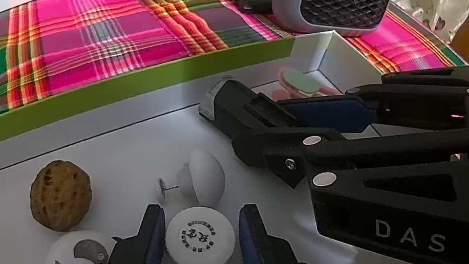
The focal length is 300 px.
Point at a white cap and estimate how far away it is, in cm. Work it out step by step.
Position in the image: (200, 236)
Edge pixels: (165, 242), (235, 242)
Size in the image = 235 - 165 = 70 px
Physical size ~ 2.6 cm
Depth = focal length * physical size / size in the image = 300 * 2.6 / 70 = 11.1 cm
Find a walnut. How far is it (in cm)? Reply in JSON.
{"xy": [61, 194], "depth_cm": 10.8}
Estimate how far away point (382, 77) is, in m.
0.137
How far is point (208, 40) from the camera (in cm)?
22.1
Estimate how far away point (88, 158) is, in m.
0.145
